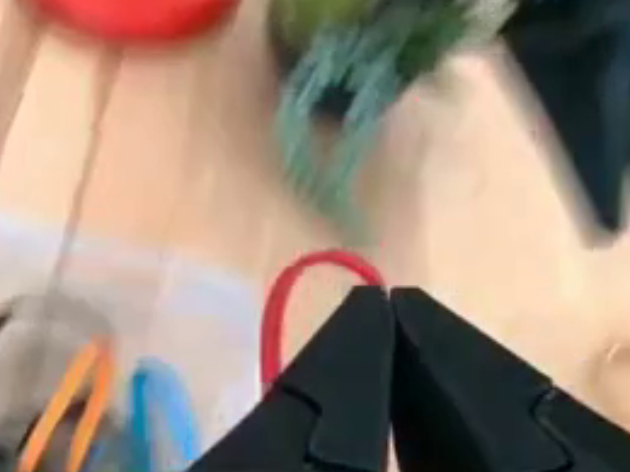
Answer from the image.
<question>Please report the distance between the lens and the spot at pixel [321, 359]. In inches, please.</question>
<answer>3.2 inches.</answer>
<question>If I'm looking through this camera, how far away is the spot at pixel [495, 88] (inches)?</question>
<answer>20.6 inches.</answer>
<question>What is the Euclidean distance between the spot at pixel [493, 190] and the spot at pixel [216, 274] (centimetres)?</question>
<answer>18.1 centimetres.</answer>
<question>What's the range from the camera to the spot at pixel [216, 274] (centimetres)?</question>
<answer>40.4 centimetres.</answer>
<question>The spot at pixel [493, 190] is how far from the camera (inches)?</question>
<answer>18.8 inches.</answer>
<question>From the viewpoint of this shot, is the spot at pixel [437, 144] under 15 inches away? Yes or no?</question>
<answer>No.</answer>
